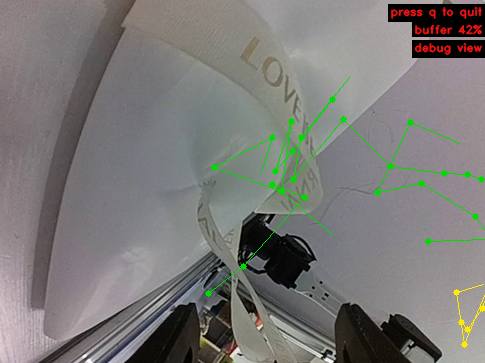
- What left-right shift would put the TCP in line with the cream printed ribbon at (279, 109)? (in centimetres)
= right by 0.2
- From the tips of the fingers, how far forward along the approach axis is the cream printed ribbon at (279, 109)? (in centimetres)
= 2.8
